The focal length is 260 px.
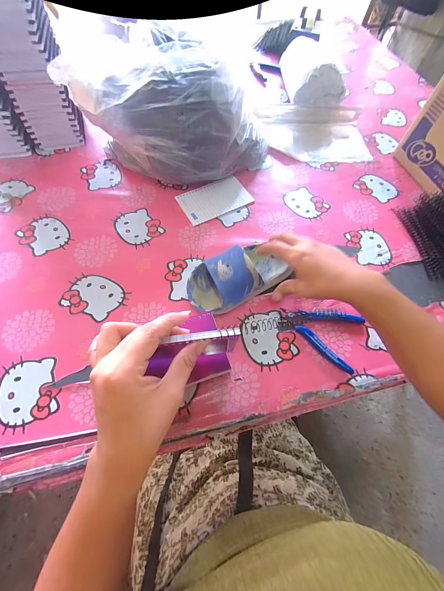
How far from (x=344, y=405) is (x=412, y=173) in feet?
3.152

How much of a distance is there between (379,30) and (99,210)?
7.109 ft

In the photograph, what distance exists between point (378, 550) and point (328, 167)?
1.977 feet

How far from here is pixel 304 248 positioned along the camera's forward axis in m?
0.322

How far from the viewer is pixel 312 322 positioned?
0.385 m

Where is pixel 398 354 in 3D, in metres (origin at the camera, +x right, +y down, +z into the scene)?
(0.198, 0.066, 0.291)

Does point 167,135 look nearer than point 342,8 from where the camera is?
Yes

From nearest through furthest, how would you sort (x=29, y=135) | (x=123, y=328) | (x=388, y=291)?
1. (x=123, y=328)
2. (x=388, y=291)
3. (x=29, y=135)

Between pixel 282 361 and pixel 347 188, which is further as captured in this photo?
pixel 347 188

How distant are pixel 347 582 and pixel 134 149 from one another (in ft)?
1.859

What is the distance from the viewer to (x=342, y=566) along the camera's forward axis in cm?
17.5

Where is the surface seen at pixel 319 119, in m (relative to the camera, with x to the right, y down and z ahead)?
(0.257, -0.463, 0.682)

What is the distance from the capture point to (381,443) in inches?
42.24

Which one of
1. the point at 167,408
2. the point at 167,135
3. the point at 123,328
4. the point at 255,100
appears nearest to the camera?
the point at 167,408

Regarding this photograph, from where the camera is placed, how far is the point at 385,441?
1.075m

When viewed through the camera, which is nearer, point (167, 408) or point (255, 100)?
point (167, 408)

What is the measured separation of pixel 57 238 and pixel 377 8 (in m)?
2.237

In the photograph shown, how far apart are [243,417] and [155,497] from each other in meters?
0.256

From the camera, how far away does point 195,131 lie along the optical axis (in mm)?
407

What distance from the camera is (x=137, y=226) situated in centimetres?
45.8

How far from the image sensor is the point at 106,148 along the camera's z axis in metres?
0.546

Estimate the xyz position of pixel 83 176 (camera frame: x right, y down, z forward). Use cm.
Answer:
(-27.4, -23.5, 51.1)

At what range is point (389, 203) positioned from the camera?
20.19 inches
